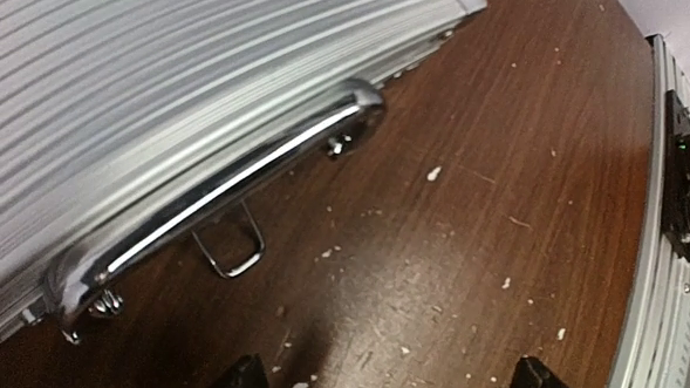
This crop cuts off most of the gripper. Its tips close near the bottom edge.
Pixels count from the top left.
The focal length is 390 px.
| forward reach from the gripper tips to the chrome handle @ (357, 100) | 2.7cm |
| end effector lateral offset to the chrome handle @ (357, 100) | left 0.8cm |
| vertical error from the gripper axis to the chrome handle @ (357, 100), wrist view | up 6.5cm |
